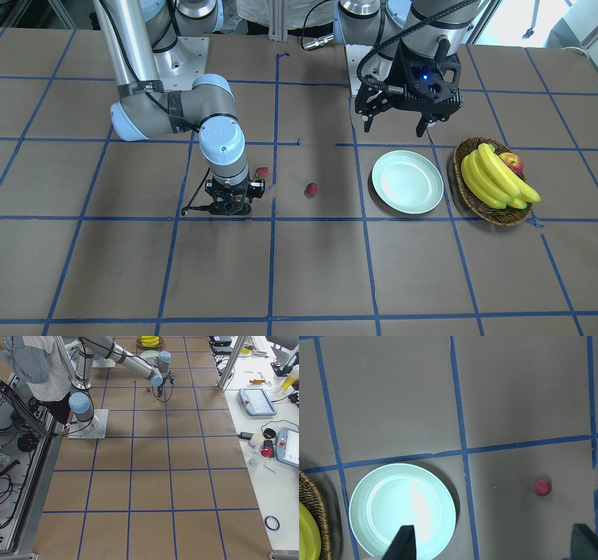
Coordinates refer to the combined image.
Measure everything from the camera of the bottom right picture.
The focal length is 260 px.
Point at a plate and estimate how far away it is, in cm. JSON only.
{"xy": [402, 512], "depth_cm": 49.7}
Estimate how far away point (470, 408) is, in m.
0.472
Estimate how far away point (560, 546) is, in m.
0.508
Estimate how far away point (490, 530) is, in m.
0.506
